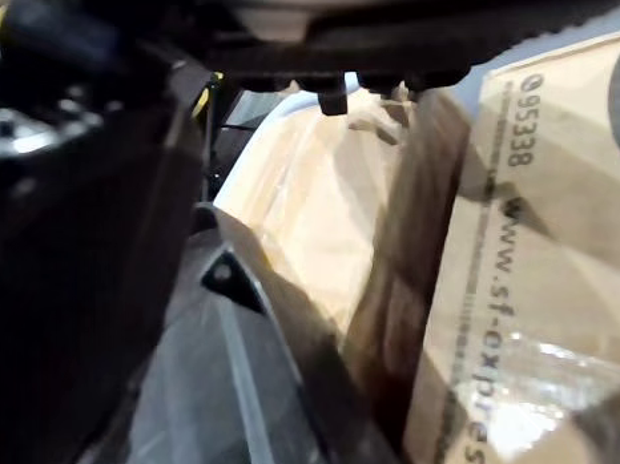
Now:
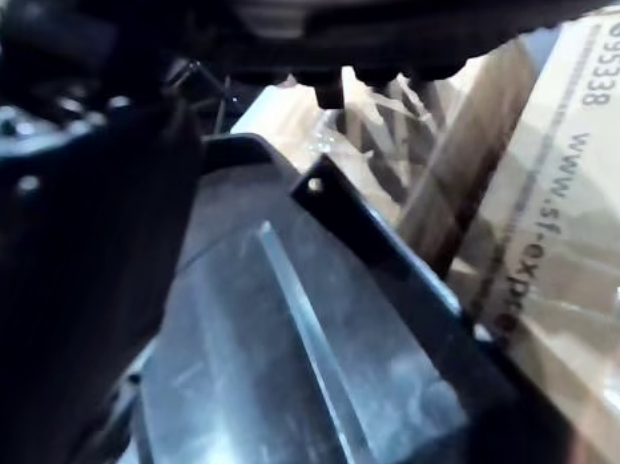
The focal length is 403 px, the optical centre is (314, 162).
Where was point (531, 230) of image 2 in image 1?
[486, 315]
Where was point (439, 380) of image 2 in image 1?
out of view
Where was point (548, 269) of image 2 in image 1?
[509, 360]
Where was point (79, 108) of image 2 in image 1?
on the gripper
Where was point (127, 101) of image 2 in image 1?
on the gripper
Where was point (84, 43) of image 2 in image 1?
on the gripper
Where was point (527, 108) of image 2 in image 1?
[460, 177]
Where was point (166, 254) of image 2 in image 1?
on the gripper
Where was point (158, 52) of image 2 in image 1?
on the gripper
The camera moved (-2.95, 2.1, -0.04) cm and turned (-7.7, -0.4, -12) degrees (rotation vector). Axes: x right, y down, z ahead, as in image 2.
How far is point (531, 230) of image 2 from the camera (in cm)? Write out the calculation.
Same point in image 1: (486, 315)
Lens distortion: small
Without the rotation = (486, 315) rotated by (7.7, 0.4, 12) degrees = (453, 287)
Disparity in x = 453 − 531 = -78 px
Pixels from centre = 453 − 314 = 139 px
Depth = (focal length × move right − pixels from centre × move ahead) / disparity = (403 × (-2.95) − 139 × (-0.04)) / (-78) = (-1188.85 − (-5.56)) / (-78) = -1183.29 / (-78) = 15.2 cm
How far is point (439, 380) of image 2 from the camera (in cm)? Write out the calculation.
Same point in image 1: out of view, so can't triangulate
Depth ≈ 9.4 cm
